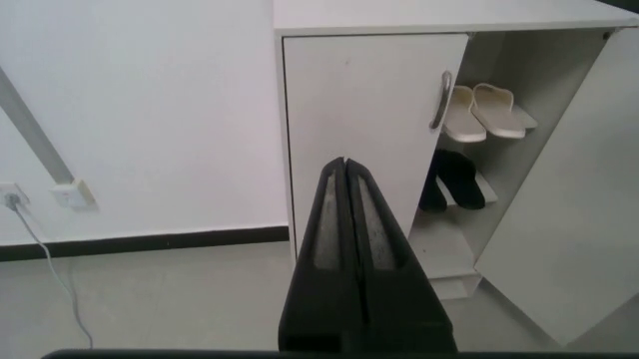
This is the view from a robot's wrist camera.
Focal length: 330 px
Operator: How far does the camera sit from the closed door at [369, 119] (centimetres)? Leave out the unit.
Robot: 43.9
Operator: How far is the surface at [519, 18] from the closed door at [369, 119] (centimetres)? Leave out the unit.
Robot: 21.1
Operator: I'd like to know the distance between the surface at [76, 156] and the surface at [566, 293]. Measure in centimetres. Leave out the unit.
Robot: 103.9
Operator: What's the straight distance from the surface at [469, 101] over to the surface at [212, 283] (centimetres)? Leave out the unit.
Robot: 76.1
Operator: Identify the one closer to the camera: the surface at [566, 293] or the surface at [138, 180].
Robot: surface at [566, 293]
